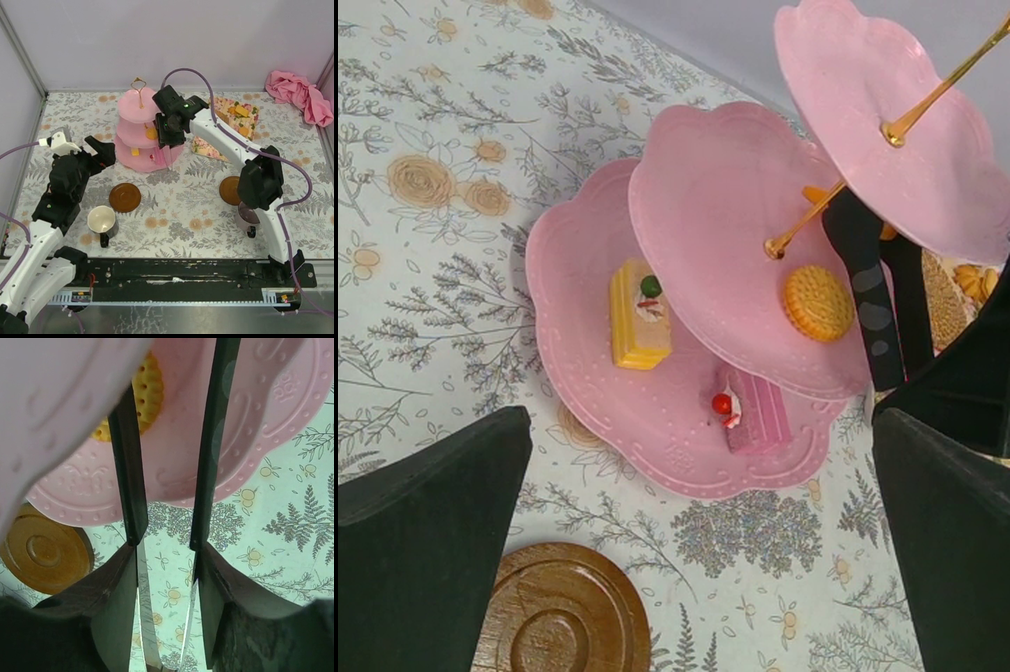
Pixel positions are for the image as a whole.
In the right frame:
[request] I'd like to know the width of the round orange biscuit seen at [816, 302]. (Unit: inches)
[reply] 1.9 inches.
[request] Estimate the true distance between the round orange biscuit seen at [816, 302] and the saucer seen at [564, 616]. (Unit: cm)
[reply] 22.1 centimetres.
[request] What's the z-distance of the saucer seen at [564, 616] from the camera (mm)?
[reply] 317 millimetres.
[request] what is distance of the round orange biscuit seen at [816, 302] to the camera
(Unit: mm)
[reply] 351 millimetres.
